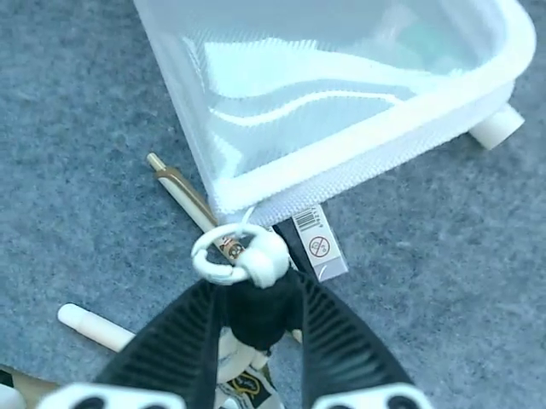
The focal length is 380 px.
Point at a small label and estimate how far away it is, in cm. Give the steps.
Pixel: (327, 259)
Endpoints: (305, 250), (333, 237)
Span in the image = sqrt((333 - 305)^2 + (250 - 237)^2) = 31 px
Actual span: about 1.5 cm
Depth = focal length * actual span / span in the image = 380 * 1.5 / 31 = 18.4 cm
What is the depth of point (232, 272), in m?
0.11
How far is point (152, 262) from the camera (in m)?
0.22
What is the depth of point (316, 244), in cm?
18.9
